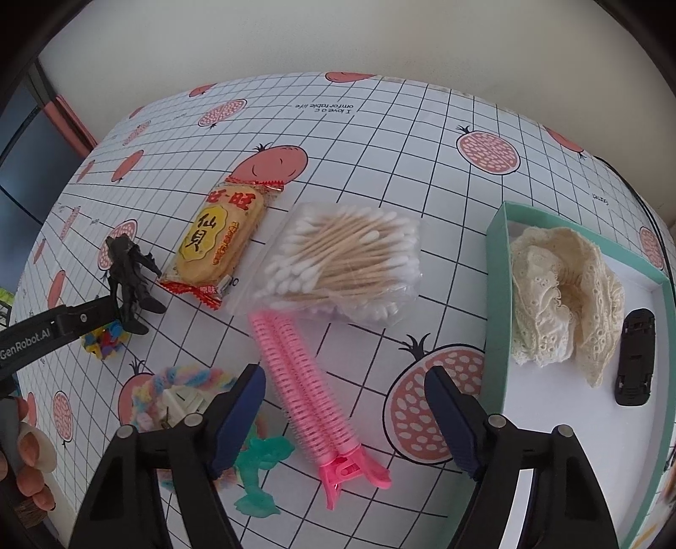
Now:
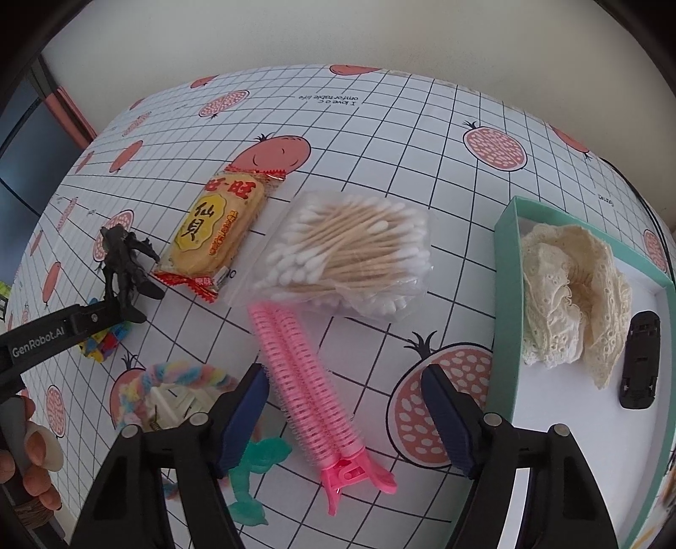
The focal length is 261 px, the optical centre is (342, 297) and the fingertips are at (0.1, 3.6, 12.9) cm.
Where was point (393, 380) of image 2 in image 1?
[388, 381]
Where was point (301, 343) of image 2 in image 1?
[298, 348]
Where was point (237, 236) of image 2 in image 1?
[239, 246]
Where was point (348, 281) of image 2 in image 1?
[342, 289]
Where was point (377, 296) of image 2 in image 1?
[369, 303]
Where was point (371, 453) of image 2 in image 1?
[368, 450]
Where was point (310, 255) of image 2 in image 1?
[305, 266]
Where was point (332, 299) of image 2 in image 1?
[327, 306]
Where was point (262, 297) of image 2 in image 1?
[261, 305]
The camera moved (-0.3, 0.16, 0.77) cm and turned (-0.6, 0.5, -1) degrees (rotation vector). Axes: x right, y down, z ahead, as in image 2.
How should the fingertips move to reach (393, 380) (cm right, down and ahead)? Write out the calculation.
Match in image 1: (388, 381)
Lens distortion: small
With the camera's turn undone = (388, 381) rotated by (0.6, -0.5, 1) degrees = (384, 379)
Parallax in x = 384 − 393 = -9 px, too small to triangulate
Depth ≈ 12.1 cm
Right of the camera ≈ 2.5 cm
Down from the camera ≈ 4.1 cm
Offset = (right, down, depth) − fingertips = (2.5, 4.1, 12.1) − (0.1, 3.6, 12.9) = (2.4, 0.5, -0.8) cm
Between the fingers? maybe
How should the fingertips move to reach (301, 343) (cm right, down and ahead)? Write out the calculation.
Match in image 1: (298, 348)
Lens distortion: small
With the camera's turn undone = (298, 348) rotated by (0.6, -0.5, 1) degrees = (295, 344)
Parallax in x = 295 − 301 = -6 px, too small to triangulate
Depth ≈ 11.2 cm
Right of the camera = (x − centre x) × depth / focal length = (301 − 342) × 11.2 / 261 = -1.8 cm
Down from the camera = (y − centre y) × depth / focal length = (343 − 297) × 11.2 / 261 = 2.0 cm
Offset = (right, down, depth) − fingertips = (-1.8, 2.0, 11.2) − (0.1, 3.6, 12.9) = (-1.9, -1.6, -1.7) cm
Between the fingers? no
